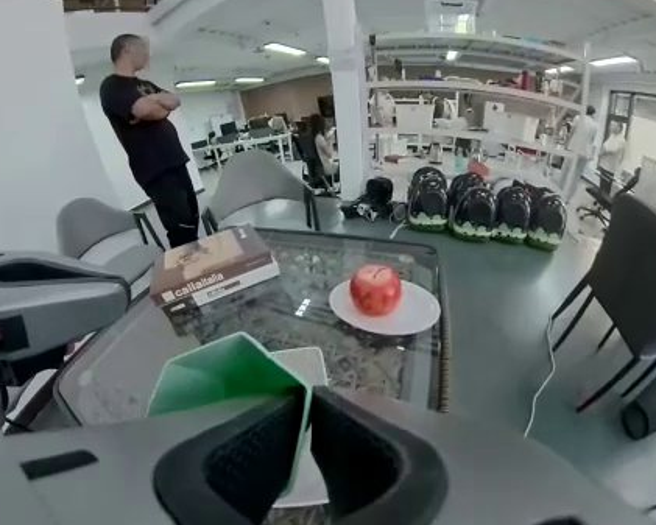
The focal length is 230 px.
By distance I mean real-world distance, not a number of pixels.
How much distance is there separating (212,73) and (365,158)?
209.05 inches

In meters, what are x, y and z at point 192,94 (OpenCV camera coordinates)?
(-3.230, -4.221, 4.520)

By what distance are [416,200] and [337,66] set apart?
1.390m

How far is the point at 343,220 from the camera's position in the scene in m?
2.115

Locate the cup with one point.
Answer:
(229, 380)

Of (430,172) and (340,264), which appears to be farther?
(430,172)

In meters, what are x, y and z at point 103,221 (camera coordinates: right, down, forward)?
(-1.239, -0.241, 0.963)

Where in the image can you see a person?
[153,139]

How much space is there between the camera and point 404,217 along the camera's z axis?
6.494 ft

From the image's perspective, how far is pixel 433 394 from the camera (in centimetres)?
26.9

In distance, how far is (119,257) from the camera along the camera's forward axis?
3.380 ft

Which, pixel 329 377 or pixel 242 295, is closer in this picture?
pixel 329 377

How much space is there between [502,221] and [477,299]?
29.89 inches

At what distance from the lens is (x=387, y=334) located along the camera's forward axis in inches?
12.88

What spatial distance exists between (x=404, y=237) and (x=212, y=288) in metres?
1.655

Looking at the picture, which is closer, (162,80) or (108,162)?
(108,162)

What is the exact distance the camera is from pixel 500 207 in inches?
62.00

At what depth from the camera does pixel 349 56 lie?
1.677 metres

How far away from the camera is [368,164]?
7.684 feet
